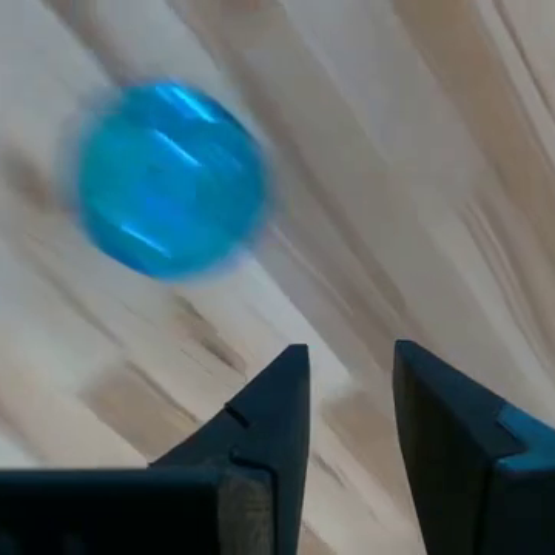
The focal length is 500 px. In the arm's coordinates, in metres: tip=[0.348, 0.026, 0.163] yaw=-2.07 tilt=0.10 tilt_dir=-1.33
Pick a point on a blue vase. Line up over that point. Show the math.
Blue vase: pixel (173, 168)
Going straight down, the gripper lands at: (301, 220)
Error right in the image ~ -0.050 m
Error up in the image ~ 0.034 m
Image right, in the arm's axes = (cos(yaw), sin(yaw)) = (cos(-2.07), sin(-2.07)) = (-0.479, -0.878)
Image up, in the arm's axes = (-sin(yaw), cos(yaw)) = (0.878, -0.479)
Move = error right * image right + error up * image up = -0.050 * (-0.479, -0.878) + 0.034 * (0.878, -0.479) = (0.054, 0.028) m
Target = tip + move = (0.348, 0.026) + (0.054, 0.028) = (0.402, 0.054) m
Distance to move = sqrt(0.054**2 + 0.028**2) = 0.061 m
Lined up to begin with (within 0.02 m)? 0.061 >= 0.02, so no
